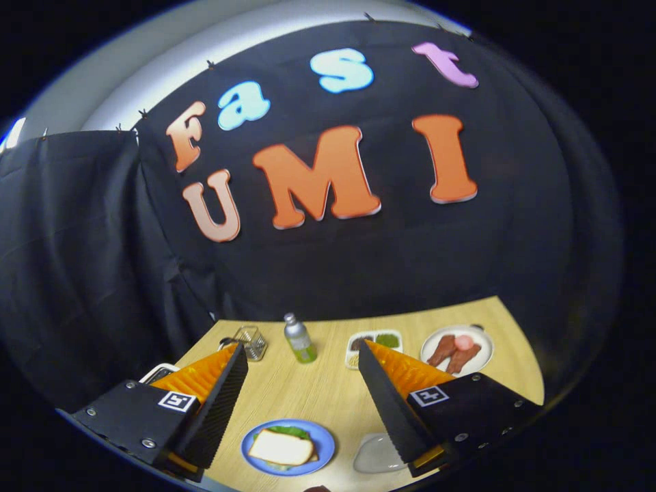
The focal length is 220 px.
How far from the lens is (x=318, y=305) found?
2.859 ft

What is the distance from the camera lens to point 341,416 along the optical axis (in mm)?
360

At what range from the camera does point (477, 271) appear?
2.102ft

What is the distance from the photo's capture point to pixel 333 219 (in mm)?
724

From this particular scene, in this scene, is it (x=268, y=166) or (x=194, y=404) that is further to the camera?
(x=268, y=166)

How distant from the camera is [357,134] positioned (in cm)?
60.1

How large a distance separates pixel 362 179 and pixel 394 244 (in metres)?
0.255

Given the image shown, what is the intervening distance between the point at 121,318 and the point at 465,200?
57.27 inches

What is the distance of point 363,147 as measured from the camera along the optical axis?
612 millimetres

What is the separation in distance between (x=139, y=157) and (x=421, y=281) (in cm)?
155.3

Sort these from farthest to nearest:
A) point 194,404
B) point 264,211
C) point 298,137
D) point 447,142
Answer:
point 264,211, point 298,137, point 447,142, point 194,404

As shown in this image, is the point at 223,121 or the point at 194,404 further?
the point at 223,121

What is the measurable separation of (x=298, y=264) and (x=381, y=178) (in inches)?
18.06

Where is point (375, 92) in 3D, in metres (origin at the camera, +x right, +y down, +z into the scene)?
(0.167, -0.545, 0.528)

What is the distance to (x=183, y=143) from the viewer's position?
2.508ft

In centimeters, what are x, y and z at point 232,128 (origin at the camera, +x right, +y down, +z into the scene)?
(-34.4, -52.4, 68.8)

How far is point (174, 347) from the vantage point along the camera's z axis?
0.900 metres

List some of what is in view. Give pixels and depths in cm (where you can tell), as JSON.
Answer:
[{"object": "worktop", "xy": [295, 389], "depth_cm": 46.8}, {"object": "small bottle", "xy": [300, 338], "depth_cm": 53.2}, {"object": "blue plate", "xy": [324, 437]}, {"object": "white tray", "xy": [380, 336], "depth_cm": 61.7}, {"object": "wire basket", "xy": [252, 342]}]
